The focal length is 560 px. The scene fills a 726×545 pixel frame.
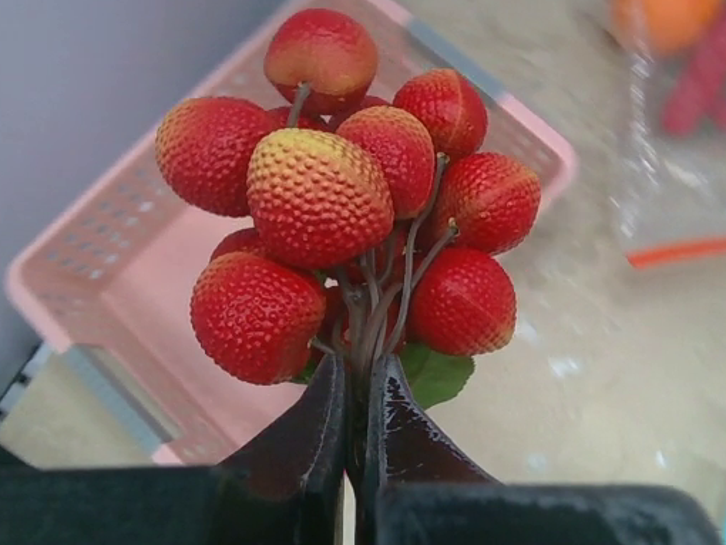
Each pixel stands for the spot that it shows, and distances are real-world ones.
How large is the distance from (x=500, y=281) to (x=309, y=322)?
2.18 inches

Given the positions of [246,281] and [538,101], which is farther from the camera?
[538,101]

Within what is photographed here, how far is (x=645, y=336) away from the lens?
14.86 inches

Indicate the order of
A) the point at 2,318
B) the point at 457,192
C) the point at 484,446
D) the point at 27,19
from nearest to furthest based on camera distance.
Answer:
the point at 457,192
the point at 27,19
the point at 484,446
the point at 2,318

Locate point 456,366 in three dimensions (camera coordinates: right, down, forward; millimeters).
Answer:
(29, 30, 173)

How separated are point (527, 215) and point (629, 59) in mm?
314

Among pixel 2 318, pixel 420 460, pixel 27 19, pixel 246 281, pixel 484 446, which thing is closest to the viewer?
pixel 420 460

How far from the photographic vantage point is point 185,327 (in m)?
0.406

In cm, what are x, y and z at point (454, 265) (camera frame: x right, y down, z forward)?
(2.6, -0.2, 15.4)

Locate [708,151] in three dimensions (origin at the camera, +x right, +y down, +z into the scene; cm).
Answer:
(25.9, -9.1, 39.8)

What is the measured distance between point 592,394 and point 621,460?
0.046m

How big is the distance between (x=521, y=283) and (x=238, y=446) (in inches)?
8.99

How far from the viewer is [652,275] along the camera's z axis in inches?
15.19

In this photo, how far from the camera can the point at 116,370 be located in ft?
1.114

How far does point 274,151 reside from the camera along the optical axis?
12.7cm

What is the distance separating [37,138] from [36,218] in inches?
2.34

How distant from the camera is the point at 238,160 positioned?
0.141 m

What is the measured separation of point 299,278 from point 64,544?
0.361 ft

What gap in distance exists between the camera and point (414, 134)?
144 millimetres

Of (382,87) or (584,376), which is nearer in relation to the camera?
(584,376)

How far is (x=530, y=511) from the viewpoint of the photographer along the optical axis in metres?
0.031

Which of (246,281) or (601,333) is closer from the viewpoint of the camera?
(246,281)

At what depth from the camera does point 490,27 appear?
0.440 meters
